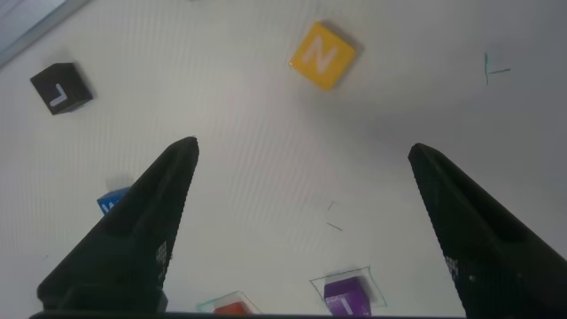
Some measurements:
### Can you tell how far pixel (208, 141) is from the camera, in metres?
0.219m

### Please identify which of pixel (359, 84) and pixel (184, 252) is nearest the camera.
pixel (359, 84)

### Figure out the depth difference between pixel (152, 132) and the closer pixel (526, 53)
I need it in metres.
0.061m

